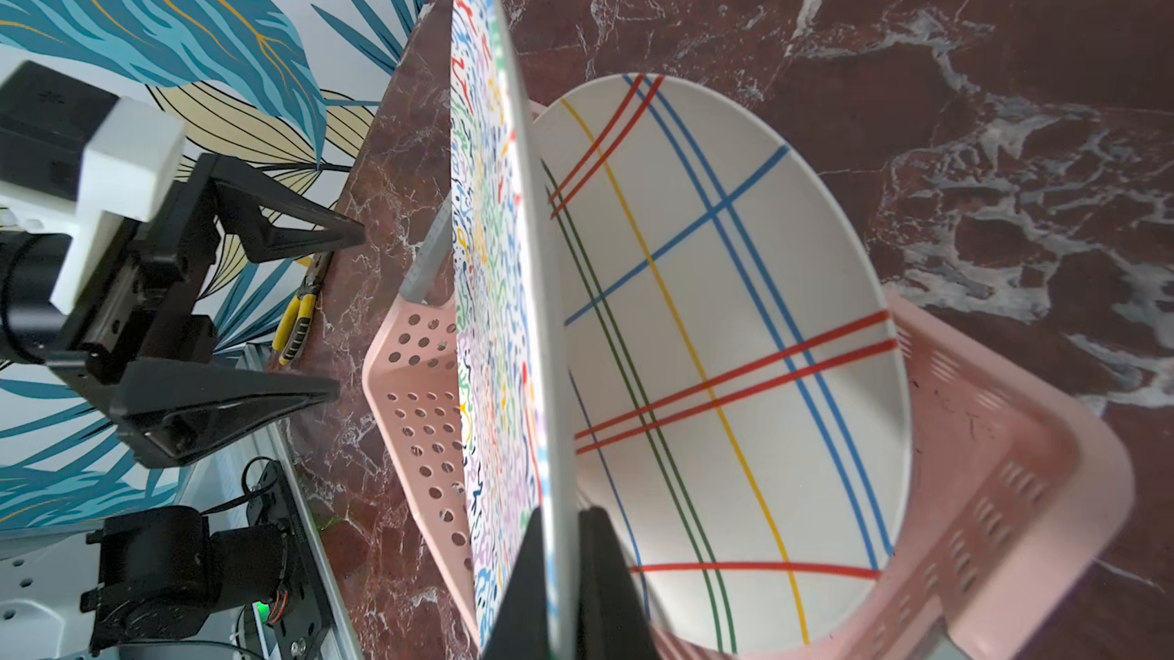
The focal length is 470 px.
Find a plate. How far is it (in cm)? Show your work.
Location: (736, 367)
Endpoints: (694, 84), (772, 651)
Size in pixels = √((772 - 694)² + (651 - 84)²) = 572 px
Actual size ≈ 21.0 cm
Depth = focal length × actual size / size in pixels = 470 × 21.0 / 572 = 17.3 cm
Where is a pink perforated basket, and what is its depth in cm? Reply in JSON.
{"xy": [1022, 493], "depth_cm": 12.9}
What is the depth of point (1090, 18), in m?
0.194
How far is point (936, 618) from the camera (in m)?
0.132
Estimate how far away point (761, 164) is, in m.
0.166
